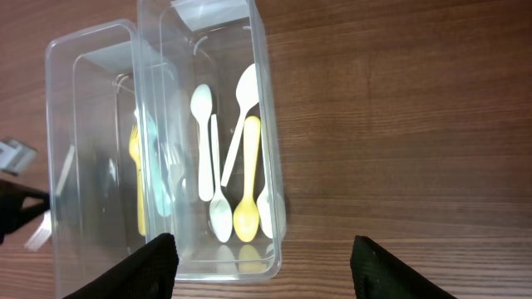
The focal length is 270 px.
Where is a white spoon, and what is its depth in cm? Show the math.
Location: (202, 98)
Edges: (200, 85), (202, 200)
Size in the image = sqrt((202 - 200)^2 + (200 - 85)^2) = 115 px
Physical size: about 15.9 cm
Distance = focal length * physical size / size in the image = 270 * 15.9 / 115 = 37.3 cm
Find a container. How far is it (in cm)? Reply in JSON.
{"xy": [126, 74], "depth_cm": 41.0}
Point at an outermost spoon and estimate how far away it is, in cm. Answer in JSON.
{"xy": [220, 212], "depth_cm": 35.2}
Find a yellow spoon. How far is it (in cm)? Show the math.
Location: (246, 219)
Edges: (246, 242), (248, 117)
Size in the image = sqrt((248 - 246)^2 + (242 - 117)^2) = 125 px
Physical size: about 15.9 cm
Distance = focal length * physical size / size in the image = 270 * 15.9 / 125 = 34.3 cm
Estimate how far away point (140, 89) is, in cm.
29.6
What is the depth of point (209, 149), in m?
0.366
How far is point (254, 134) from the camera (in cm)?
34.8
